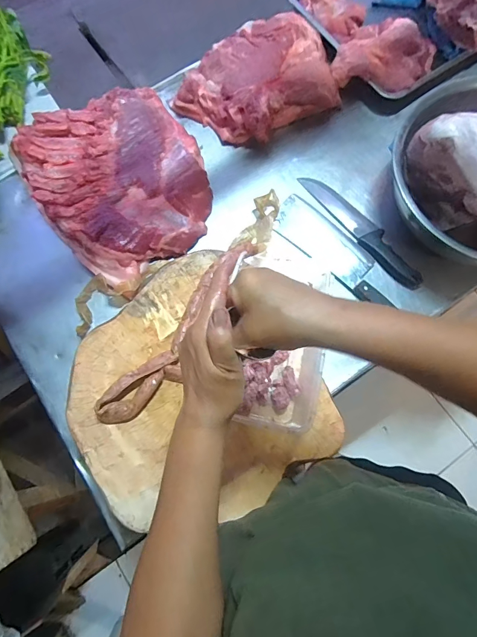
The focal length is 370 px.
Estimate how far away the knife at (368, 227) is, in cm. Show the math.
Opposite edges: (313, 179), (419, 286)
Real size across the line of sight ~ 30.6 cm
Size in the image = sqrt((419 - 313)**2 + (286 - 179)**2) = 151 px
Depth = focal length * real size / size in the image = 370 * 30.6 / 151 = 75.0 cm
